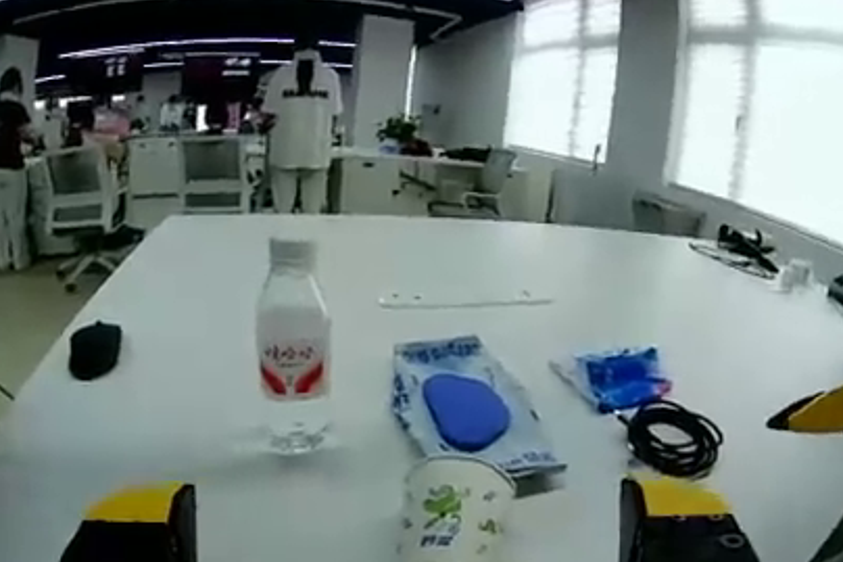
Operator: The bottle seen at column 291, row 316 — depth? Round it.
Robot: 29 centimetres
Operator: Looking at the bottle seen at column 291, row 316, how wide is it? Round it.
Robot: 5 centimetres
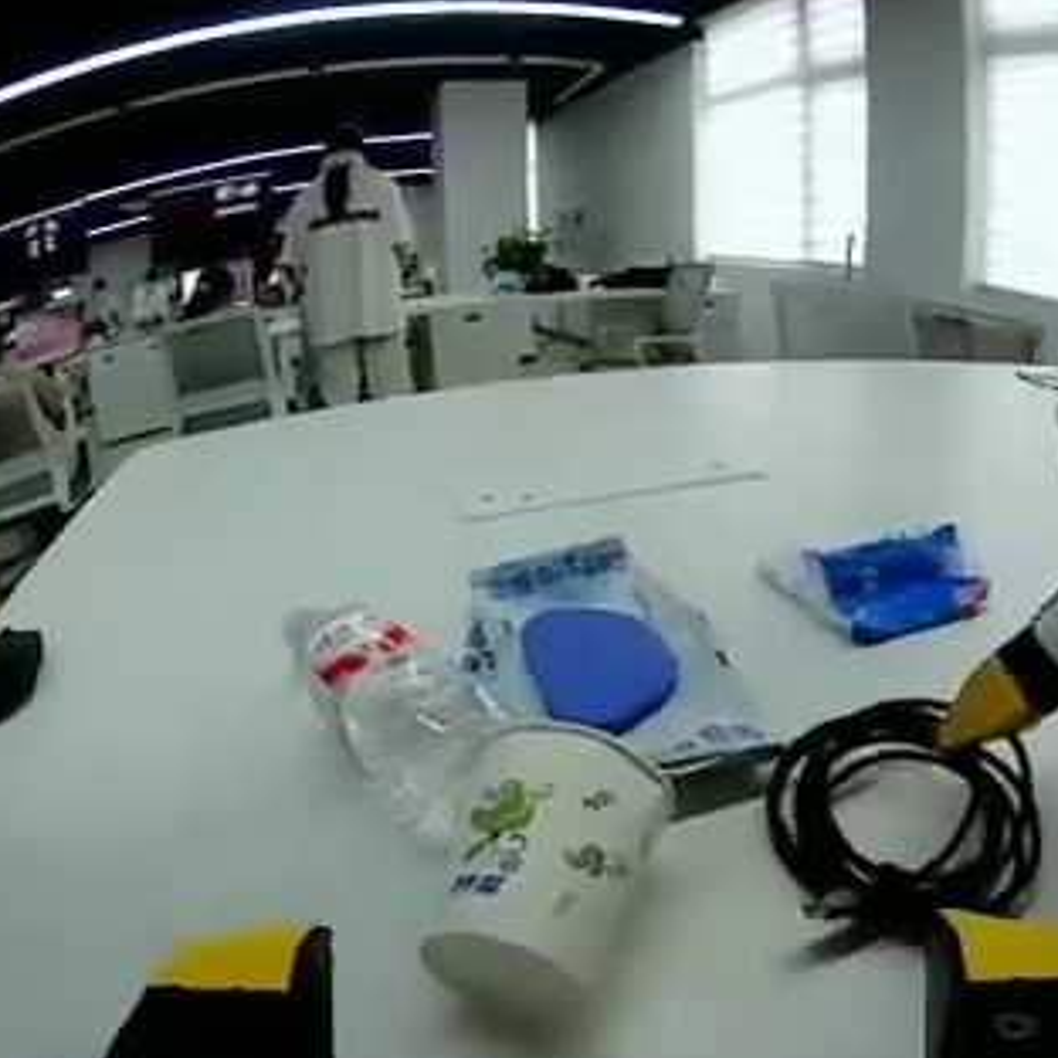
Operator: The white paper cup seen at column 564, row 808 — depth? Round it.
Robot: 21 centimetres
Operator: Looking at the white paper cup seen at column 564, row 808, how wide is it? Round it.
Robot: 6 centimetres
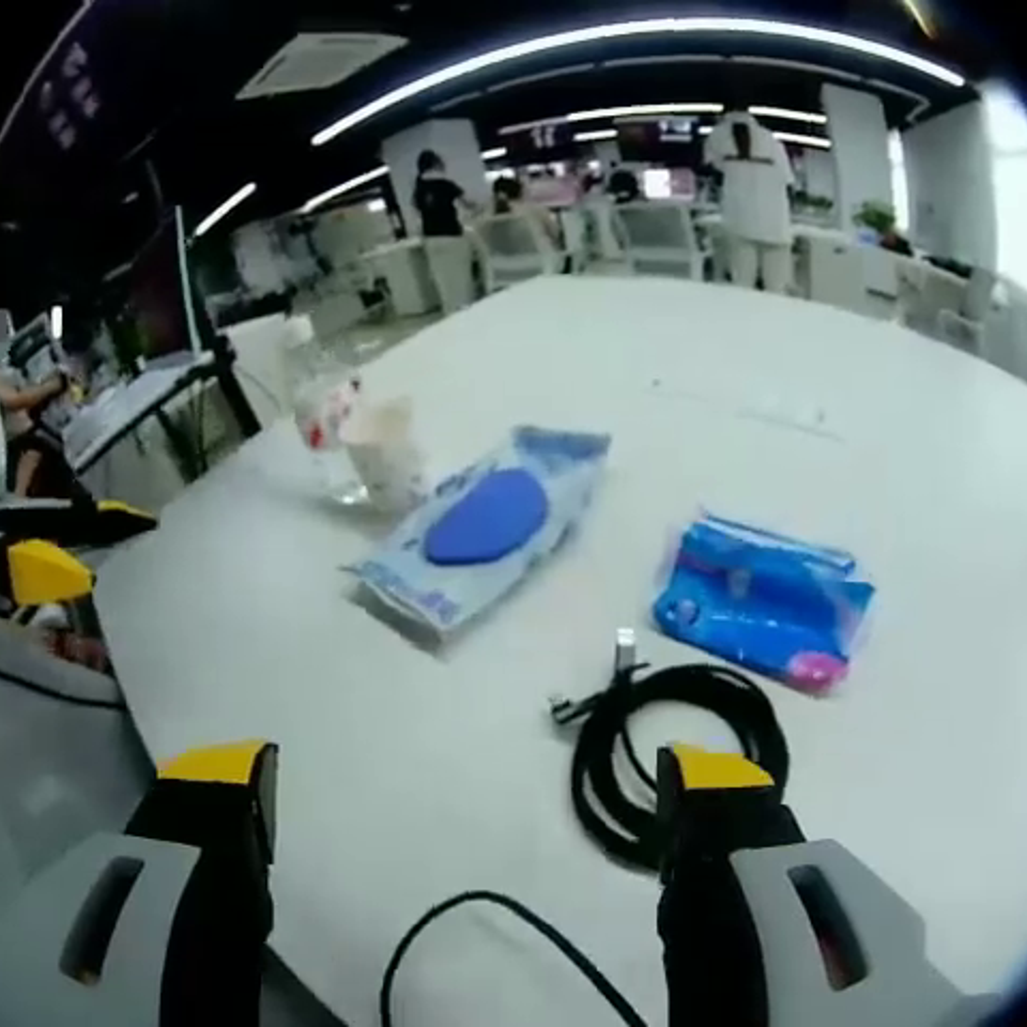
Operator: The blue packet seen at column 773, row 604 — depth? Round it.
Robot: 22 centimetres
Operator: Looking at the cup seen at column 388, row 461, how wide is it? Round it.
Robot: 5 centimetres
